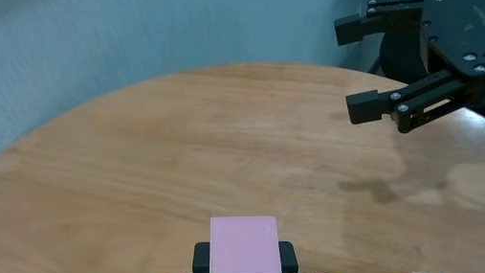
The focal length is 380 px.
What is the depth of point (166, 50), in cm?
57.6
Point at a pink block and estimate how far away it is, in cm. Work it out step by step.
Location: (245, 254)
Edges: (210, 260), (279, 260)
Size in pixels = 279 − 210 = 69 px
Physical size ≈ 2.9 cm
Depth = focal length × physical size ÷ size in pixels = 380 × 2.9 ÷ 69 = 16.0 cm
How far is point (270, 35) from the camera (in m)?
0.815
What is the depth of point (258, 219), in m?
0.174
